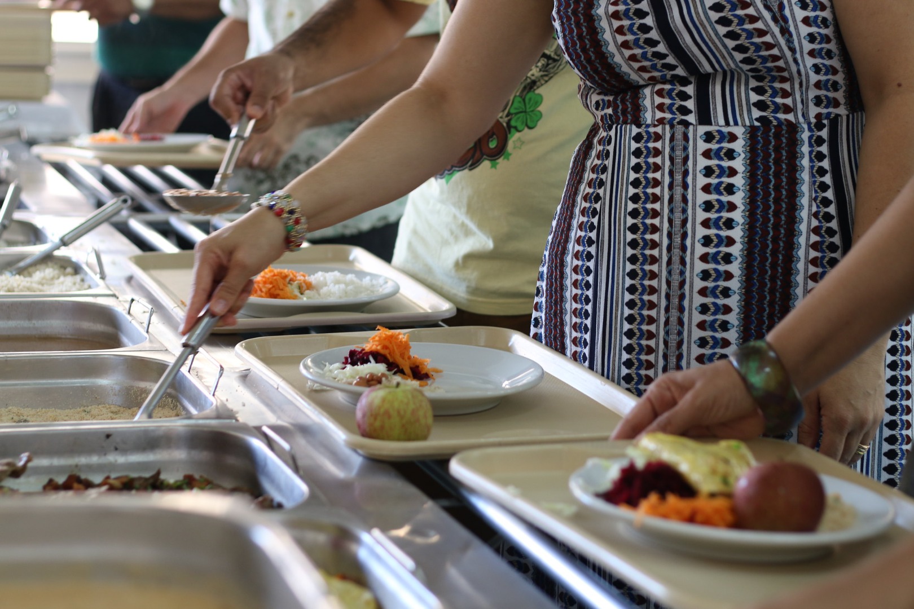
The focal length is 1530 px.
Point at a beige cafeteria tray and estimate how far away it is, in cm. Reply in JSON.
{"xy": [492, 427], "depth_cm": 151.6}
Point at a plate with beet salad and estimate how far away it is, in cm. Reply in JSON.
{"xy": [728, 501], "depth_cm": 117.6}
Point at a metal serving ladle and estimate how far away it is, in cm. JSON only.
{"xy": [178, 362], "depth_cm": 160.9}
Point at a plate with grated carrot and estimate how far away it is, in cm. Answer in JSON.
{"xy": [423, 371], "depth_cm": 162.7}
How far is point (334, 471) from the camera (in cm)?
139.5
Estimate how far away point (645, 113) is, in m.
1.731
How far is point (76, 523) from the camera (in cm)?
108.8
